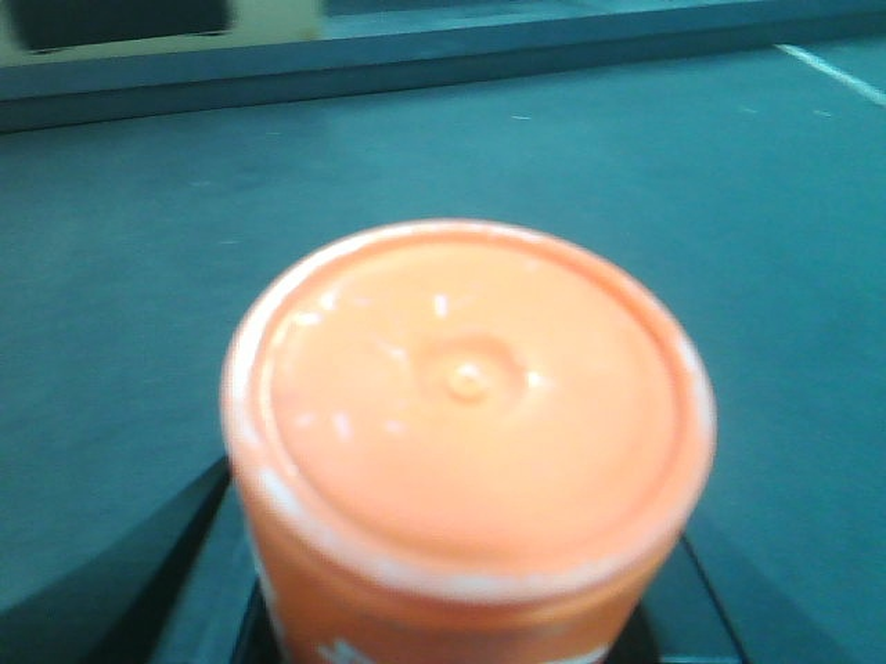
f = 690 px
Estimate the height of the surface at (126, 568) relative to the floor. Its height is 33.4 cm.
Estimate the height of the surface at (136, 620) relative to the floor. Its height is 33.6 cm.
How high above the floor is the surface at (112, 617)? It's 34.0 cm up.
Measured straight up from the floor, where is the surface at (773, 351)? It's 0.0 cm up.
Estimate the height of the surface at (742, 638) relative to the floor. It's 33.7 cm up.
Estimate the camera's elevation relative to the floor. The camera is at 41.3 cm.
